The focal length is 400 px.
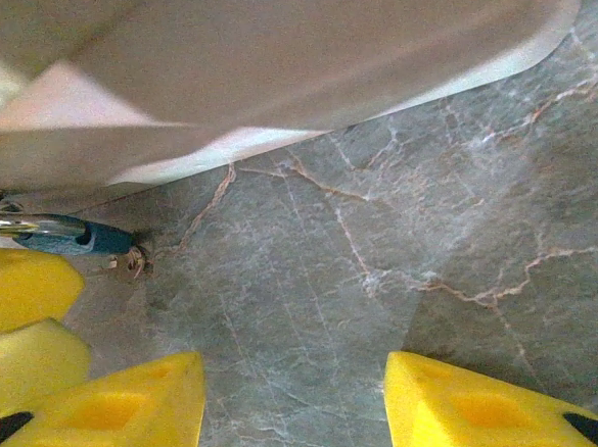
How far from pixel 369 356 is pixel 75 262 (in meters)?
0.139

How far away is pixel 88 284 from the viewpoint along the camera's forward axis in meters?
0.169

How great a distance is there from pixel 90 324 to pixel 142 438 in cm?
13.2

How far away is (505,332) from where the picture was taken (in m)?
0.081

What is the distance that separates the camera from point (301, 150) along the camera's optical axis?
0.341 ft

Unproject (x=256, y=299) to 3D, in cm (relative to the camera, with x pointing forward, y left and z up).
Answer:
(11.8, 1.3, -2.2)

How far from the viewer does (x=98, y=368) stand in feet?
0.563

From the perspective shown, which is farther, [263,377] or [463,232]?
[263,377]

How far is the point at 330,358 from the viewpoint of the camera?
10.5 centimetres

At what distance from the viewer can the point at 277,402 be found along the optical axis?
117 millimetres

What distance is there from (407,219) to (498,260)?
20mm

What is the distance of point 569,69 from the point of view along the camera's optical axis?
71mm

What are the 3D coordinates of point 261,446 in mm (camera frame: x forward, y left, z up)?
(123, 12, -69)

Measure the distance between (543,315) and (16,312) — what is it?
13.9 cm

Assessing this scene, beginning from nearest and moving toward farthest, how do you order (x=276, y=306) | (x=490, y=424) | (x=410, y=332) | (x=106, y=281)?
(x=490, y=424) < (x=410, y=332) < (x=276, y=306) < (x=106, y=281)

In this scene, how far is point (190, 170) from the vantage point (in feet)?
0.384

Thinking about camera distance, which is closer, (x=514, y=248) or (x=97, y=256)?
(x=514, y=248)

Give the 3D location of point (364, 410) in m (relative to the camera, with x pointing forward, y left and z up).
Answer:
(0.101, -0.017, -0.048)

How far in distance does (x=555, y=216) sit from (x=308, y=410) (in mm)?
79

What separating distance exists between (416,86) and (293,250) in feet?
0.170

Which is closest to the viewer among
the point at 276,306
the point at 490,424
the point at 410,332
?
the point at 490,424

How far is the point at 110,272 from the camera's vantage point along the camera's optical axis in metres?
0.159

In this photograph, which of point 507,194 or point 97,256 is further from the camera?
point 97,256
